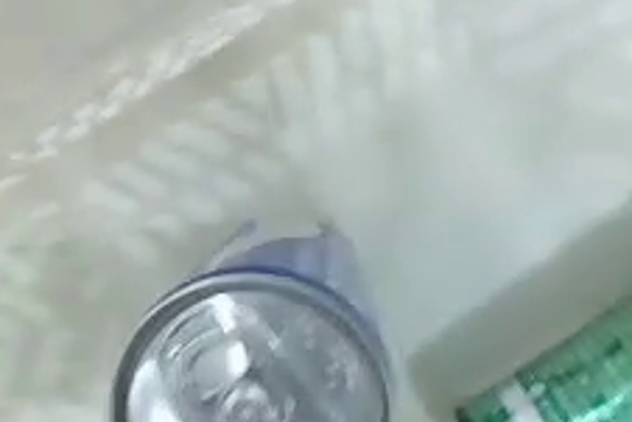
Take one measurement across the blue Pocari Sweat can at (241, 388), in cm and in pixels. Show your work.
Real size ≈ 4.9 cm
Opposite edges: (113, 388), (390, 388)
Size in the image = 390 - 113 = 277 px
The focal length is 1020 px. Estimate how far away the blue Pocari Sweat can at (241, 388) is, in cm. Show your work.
Distance from the camera = focal length × real size / size in the image = 1020 × 4.9 / 277 = 18.0 cm
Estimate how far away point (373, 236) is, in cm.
29.6
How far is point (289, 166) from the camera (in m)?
0.30
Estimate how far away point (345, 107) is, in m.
0.29
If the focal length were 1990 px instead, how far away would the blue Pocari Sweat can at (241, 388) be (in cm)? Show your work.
Distance from the camera = focal length × real size / size in the image = 1990 × 4.9 / 277 = 35.2 cm
